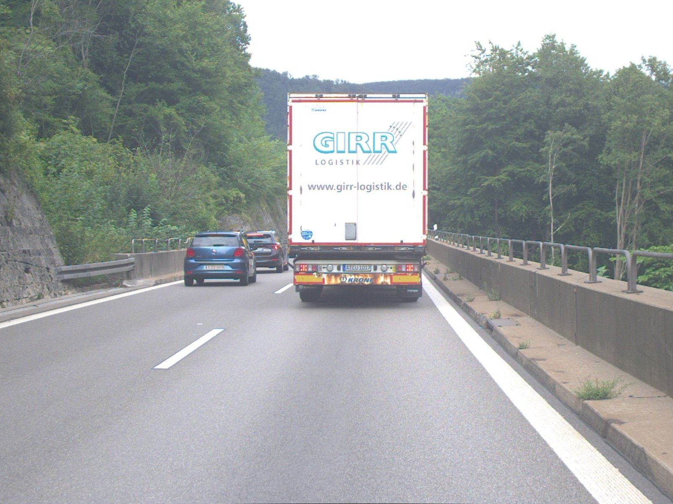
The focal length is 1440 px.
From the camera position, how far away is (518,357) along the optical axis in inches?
666

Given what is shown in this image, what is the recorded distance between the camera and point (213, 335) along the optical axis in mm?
20032

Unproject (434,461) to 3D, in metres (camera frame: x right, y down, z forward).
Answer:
(0.65, 1.37, 9.48)

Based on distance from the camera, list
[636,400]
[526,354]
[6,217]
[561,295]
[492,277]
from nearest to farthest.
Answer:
[636,400] → [526,354] → [561,295] → [6,217] → [492,277]

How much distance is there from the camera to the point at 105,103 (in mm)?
78563

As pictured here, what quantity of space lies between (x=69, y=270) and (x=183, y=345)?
47.3 feet

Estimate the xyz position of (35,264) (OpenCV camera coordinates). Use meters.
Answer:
(-6.17, 0.26, 29.57)

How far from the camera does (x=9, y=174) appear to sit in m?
30.4

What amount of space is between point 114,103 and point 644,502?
72584 millimetres

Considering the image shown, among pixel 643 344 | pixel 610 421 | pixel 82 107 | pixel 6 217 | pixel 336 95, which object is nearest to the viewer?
pixel 610 421

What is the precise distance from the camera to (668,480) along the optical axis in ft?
28.2

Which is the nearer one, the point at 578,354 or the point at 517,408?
the point at 517,408

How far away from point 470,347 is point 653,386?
598cm

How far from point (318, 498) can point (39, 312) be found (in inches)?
708

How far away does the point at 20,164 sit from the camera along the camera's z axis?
102 ft

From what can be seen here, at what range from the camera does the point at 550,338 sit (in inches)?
709

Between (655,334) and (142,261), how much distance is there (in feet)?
88.5

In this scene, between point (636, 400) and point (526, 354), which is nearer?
point (636, 400)

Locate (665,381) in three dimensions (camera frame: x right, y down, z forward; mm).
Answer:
(2725, 1063, 11914)

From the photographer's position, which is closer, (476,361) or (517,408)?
(517,408)

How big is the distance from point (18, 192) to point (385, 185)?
29.7 feet

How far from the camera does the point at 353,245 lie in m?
25.5

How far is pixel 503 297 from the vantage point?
26515mm
